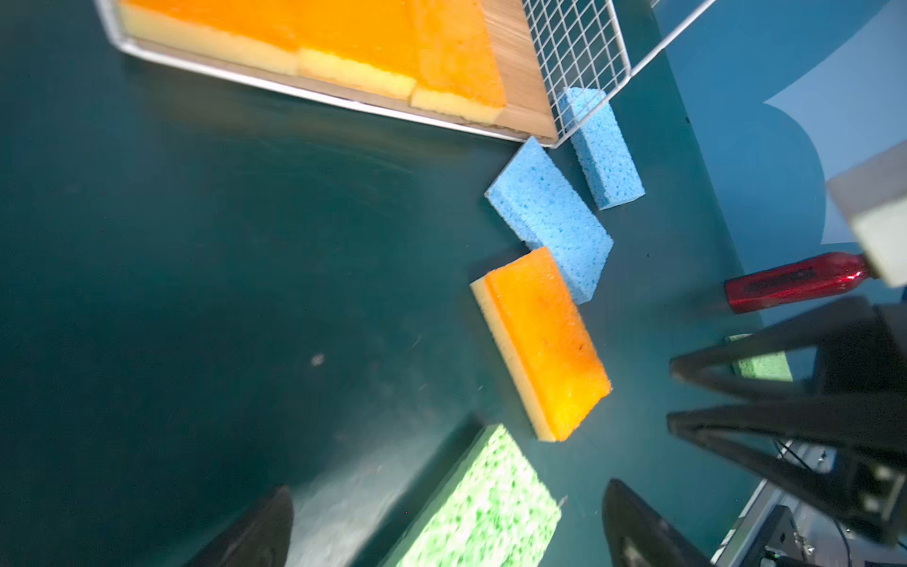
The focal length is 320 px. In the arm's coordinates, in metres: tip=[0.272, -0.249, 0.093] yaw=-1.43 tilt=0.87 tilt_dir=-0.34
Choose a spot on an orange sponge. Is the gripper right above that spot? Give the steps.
Orange sponge: at (546, 347)
Going straight down, the gripper lands at: (366, 459)
Offset right in the image ≈ 0.115 m
Offset up in the image ≈ 0.061 m
Image right, in the arm's axes = (cos(yaw), sin(yaw)) = (cos(-1.43), sin(-1.43)) = (0.140, -0.990)
Image up, in the arm's axes = (-sin(yaw), cos(yaw)) = (0.990, 0.140)
Move = offset right * image right + offset up * image up = 0.115 * (0.140, -0.990) + 0.061 * (0.990, 0.140) = (0.076, -0.105) m
Goal = tip + move = (0.272, -0.249) + (0.076, -0.105) = (0.348, -0.354) m
Length of the move = sqrt(0.076^2 + (-0.105)^2) = 0.130 m
Lined up (within 0.02 m)? 0.130 >= 0.02, so no
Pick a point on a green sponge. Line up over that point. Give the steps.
Green sponge: at (486, 522)
Going straight down, the gripper lands at: (366, 459)
Offset right in the image ≈ 0.060 m
Offset up in the image ≈ -0.031 m
Image right, in the arm's axes = (cos(yaw), sin(yaw)) = (cos(-1.43), sin(-1.43)) = (0.140, -0.990)
Image up, in the arm's axes = (-sin(yaw), cos(yaw)) = (0.990, 0.140)
Move = offset right * image right + offset up * image up = 0.060 * (0.140, -0.990) + (-0.031) * (0.990, 0.140) = (-0.022, -0.064) m
Goal = tip + move = (0.272, -0.249) + (-0.022, -0.064) = (0.250, -0.313) m
Length of the move = sqrt((-0.022)^2 + (-0.064)^2) = 0.068 m
Already lined up (within 0.02 m)? 0.068 >= 0.02, so no
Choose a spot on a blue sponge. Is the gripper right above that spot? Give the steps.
Blue sponge: at (530, 193)
Going straight down, the gripper lands at: (366, 459)
Offset right in the image ≈ 0.113 m
Offset up in the image ≈ 0.174 m
Image right, in the arm's axes = (cos(yaw), sin(yaw)) = (cos(-1.43), sin(-1.43)) = (0.140, -0.990)
Image up, in the arm's axes = (-sin(yaw), cos(yaw)) = (0.990, 0.140)
Move = offset right * image right + offset up * image up = 0.113 * (0.140, -0.990) + 0.174 * (0.990, 0.140) = (0.188, -0.088) m
Goal = tip + move = (0.272, -0.249) + (0.188, -0.088) = (0.460, -0.337) m
Length of the move = sqrt(0.188^2 + (-0.088)^2) = 0.208 m
Lined up (within 0.02 m)? 0.208 >= 0.02, so no
